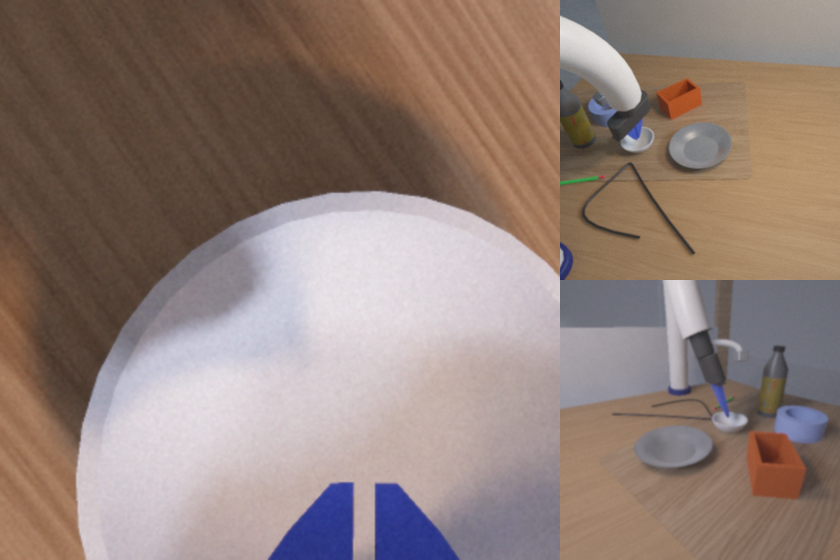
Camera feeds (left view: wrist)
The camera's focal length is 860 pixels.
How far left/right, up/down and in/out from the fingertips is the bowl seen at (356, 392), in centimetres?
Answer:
Left 0.1cm, up 0.3cm, forward 3.1cm
